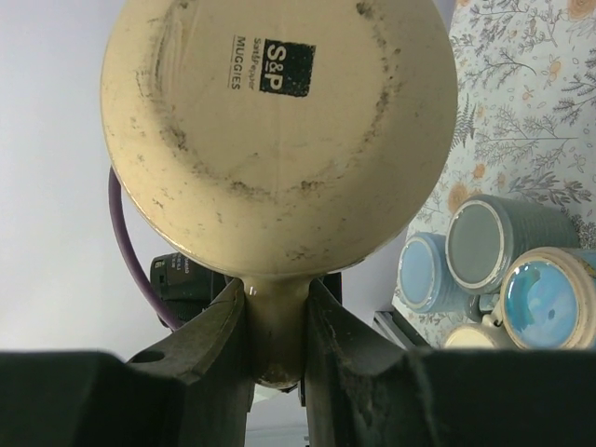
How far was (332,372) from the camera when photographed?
0.072m

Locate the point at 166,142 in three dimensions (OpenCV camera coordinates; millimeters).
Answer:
(-27, -16, 81)

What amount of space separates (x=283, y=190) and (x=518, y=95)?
50.9cm

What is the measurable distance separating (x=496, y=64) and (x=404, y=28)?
52.9 cm

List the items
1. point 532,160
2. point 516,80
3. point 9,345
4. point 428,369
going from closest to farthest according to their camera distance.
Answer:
point 428,369, point 532,160, point 516,80, point 9,345

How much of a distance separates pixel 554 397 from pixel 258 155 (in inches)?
2.42

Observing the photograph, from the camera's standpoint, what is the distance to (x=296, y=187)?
8.0cm

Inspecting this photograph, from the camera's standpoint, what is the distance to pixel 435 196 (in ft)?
2.116

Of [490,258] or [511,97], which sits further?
[511,97]

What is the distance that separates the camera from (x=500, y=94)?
0.518m

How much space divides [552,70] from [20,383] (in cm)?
53.8

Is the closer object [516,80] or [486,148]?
[516,80]

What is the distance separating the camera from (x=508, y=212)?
1.259ft

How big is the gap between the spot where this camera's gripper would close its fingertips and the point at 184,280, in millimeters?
158

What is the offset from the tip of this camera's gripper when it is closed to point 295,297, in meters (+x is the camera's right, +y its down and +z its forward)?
(0.007, -0.001, -0.044)

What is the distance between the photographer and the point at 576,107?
16.21 inches

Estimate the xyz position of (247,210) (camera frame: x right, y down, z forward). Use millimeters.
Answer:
(-10, -3, 81)

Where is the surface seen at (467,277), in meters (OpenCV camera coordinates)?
(0.174, 0.055, 0.421)

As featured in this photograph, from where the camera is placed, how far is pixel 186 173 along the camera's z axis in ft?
0.264

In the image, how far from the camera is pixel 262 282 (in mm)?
99

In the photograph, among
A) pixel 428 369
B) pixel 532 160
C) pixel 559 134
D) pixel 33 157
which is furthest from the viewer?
pixel 33 157

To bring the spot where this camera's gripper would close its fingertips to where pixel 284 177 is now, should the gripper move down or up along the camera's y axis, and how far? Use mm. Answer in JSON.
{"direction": "up", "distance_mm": 29}

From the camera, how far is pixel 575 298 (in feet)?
0.887

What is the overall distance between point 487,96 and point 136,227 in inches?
22.21

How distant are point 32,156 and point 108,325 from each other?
1.009 ft

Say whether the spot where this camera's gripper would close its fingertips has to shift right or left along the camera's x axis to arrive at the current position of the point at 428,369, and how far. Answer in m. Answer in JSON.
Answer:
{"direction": "right", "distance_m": 0.019}
